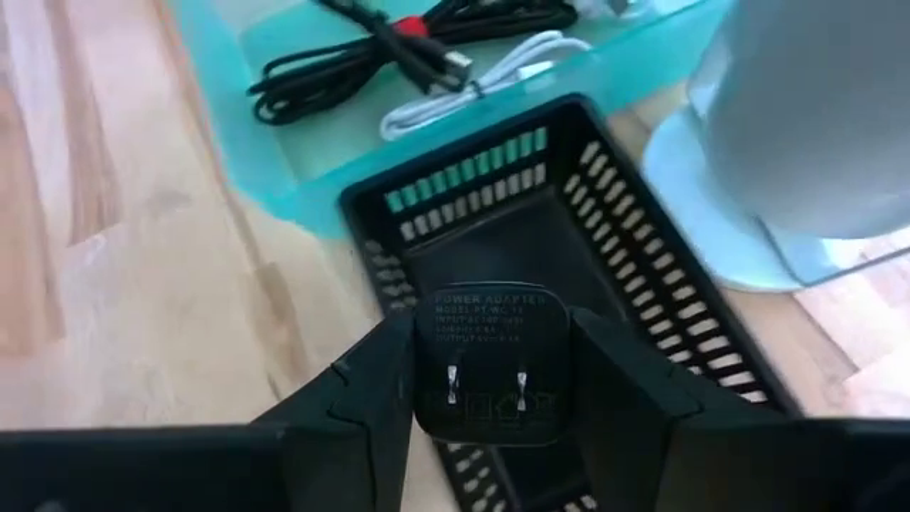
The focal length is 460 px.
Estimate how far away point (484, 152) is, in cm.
19.6
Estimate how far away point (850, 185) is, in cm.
13.4
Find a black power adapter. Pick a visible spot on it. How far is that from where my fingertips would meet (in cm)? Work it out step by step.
Where the fingertips would meet: pixel (497, 331), depth ≈ 10.9 cm
Black power adapter: pixel (489, 354), depth ≈ 9.1 cm
Ahead = object depth − fingertip depth = 9.1 − 10.9 = -1.8 cm
Right of the fingertips ≈ -0.3 cm
Down from the fingertips ≈ 0.2 cm
Distance = √(ahead² + right² + down²) = √((-1.8)² + (-0.3)² + 0.2²) = 1.8 cm
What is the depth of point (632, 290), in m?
0.203
